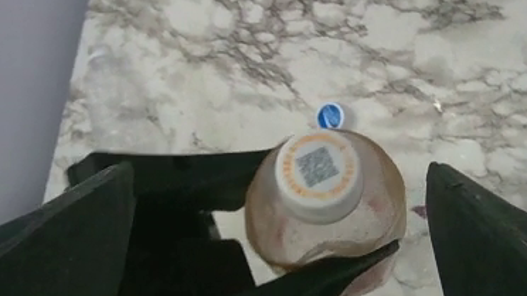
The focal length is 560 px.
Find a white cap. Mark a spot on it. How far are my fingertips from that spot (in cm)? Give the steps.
Where the fingertips would meet: pixel (277, 179), depth: about 14.9 cm
White cap: pixel (318, 164), depth: about 19.0 cm
Forward = object depth - fingertip depth = 19.0 - 14.9 = 4.1 cm
Right of the fingertips: about 1.2 cm
Down from the fingertips: about 0.1 cm
Distance = sqrt(forward^2 + right^2 + down^2) = sqrt(4.1^2 + 1.2^2 + 0.1^2) = 4.3 cm
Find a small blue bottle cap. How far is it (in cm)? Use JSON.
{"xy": [330, 115], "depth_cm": 50.4}
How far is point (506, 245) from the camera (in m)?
0.089
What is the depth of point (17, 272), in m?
0.088
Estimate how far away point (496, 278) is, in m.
0.094
